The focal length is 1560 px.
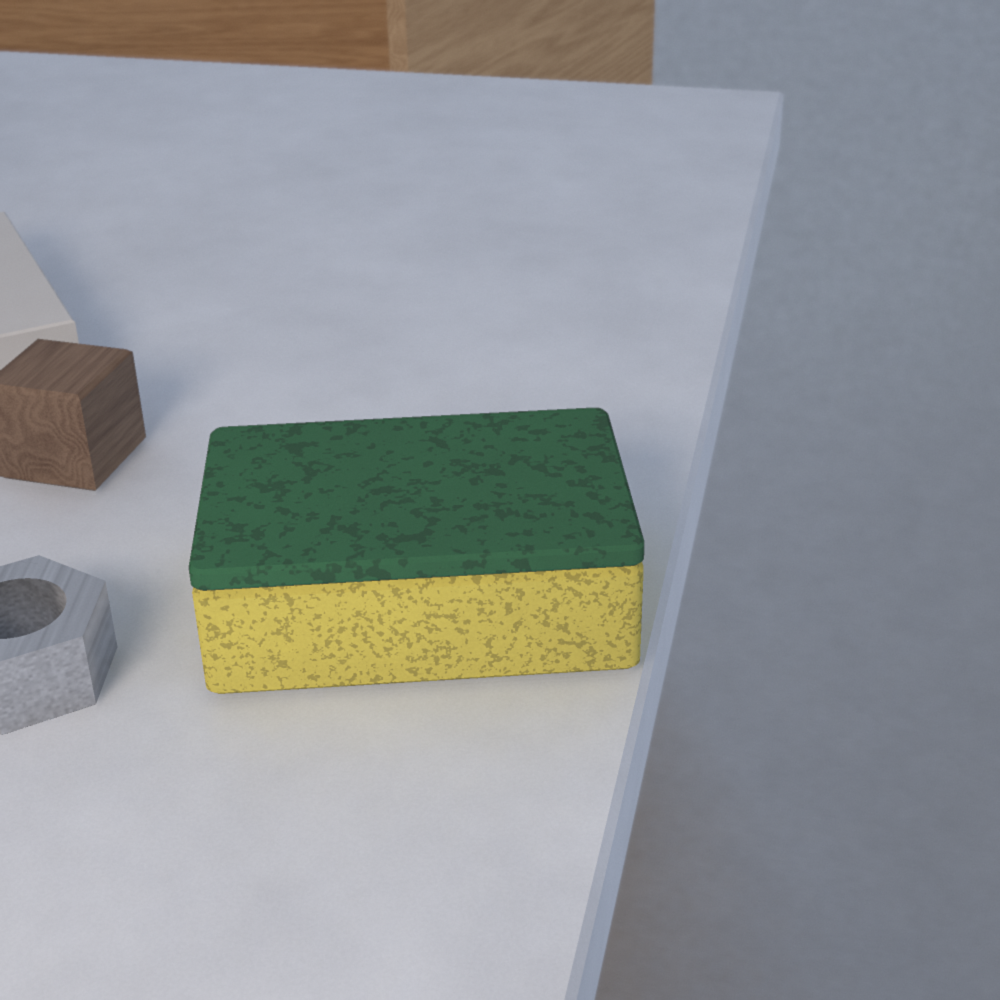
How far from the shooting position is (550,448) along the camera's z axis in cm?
39.6

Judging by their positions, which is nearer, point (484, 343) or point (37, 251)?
point (484, 343)

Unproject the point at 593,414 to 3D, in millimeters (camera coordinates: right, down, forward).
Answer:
(25, -22, 410)

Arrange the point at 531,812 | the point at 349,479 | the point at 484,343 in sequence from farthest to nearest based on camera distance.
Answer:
the point at 484,343 > the point at 349,479 > the point at 531,812

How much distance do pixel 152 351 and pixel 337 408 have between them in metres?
0.079

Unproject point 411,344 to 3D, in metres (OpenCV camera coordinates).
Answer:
(-0.030, -0.053, 0.530)

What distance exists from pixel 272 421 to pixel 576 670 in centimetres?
15.7

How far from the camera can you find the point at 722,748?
1704 mm

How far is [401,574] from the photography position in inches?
14.02

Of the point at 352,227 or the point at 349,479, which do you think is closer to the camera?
the point at 349,479

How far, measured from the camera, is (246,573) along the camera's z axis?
13.88 inches

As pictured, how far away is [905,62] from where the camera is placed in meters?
3.828

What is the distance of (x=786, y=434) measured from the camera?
7.496 feet

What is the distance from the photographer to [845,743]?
67.22 inches

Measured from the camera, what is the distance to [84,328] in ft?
1.787

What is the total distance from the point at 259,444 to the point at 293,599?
58 millimetres

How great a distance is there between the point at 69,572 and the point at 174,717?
0.047 metres
